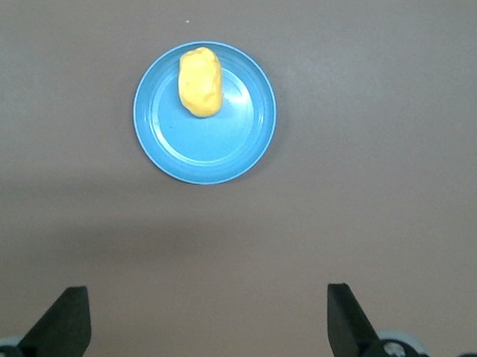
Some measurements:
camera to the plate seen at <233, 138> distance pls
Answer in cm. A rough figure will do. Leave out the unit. 58
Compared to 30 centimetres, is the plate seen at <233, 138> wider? Nope
